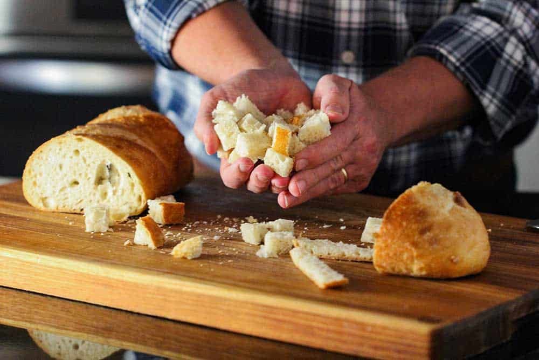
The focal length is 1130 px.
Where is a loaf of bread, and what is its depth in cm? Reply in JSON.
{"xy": [108, 165], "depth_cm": 105.5}
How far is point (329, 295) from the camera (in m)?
0.843
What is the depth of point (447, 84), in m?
1.196
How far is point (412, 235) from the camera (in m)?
0.876
